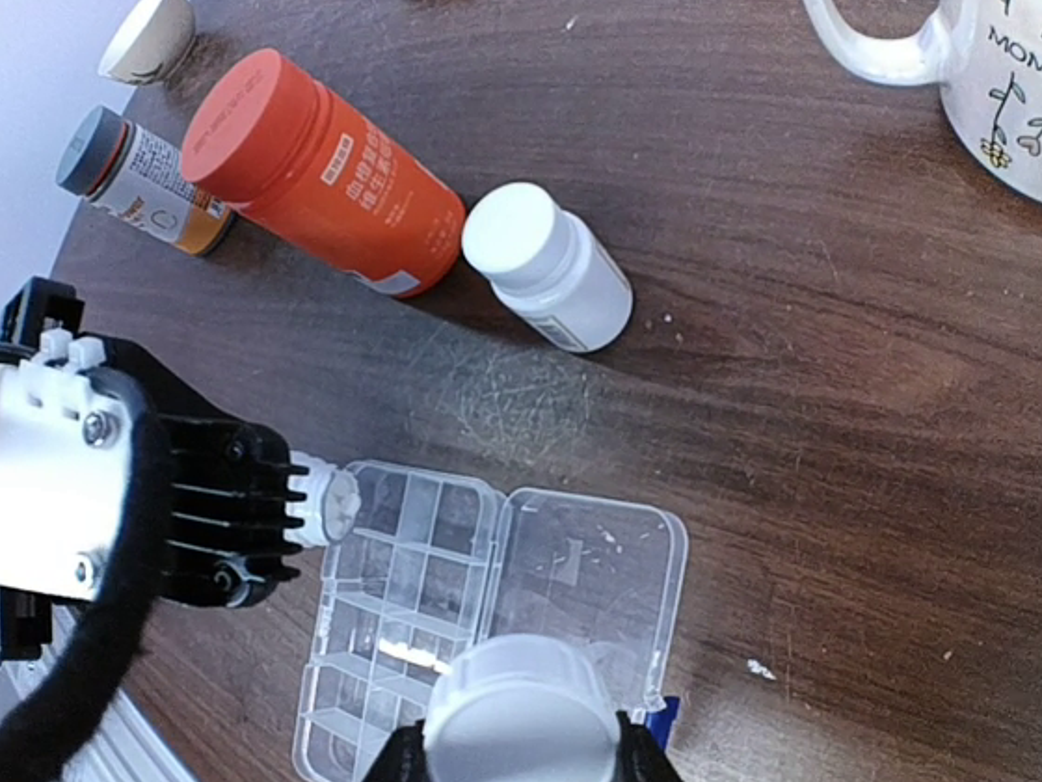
Depth check: which is nearer the camera, the white cap located at (521,727) or the orange bottle located at (276,146)?
Answer: The white cap is closest.
Check whether the width of the small white bottle located at (542,257) is under 6.3 cm. True or false?
Answer: true
From where this photo was taken, how far away is the small white bottle located at (542,257), in cm? Roughly is fine.
Answer: Approximately 16 cm.
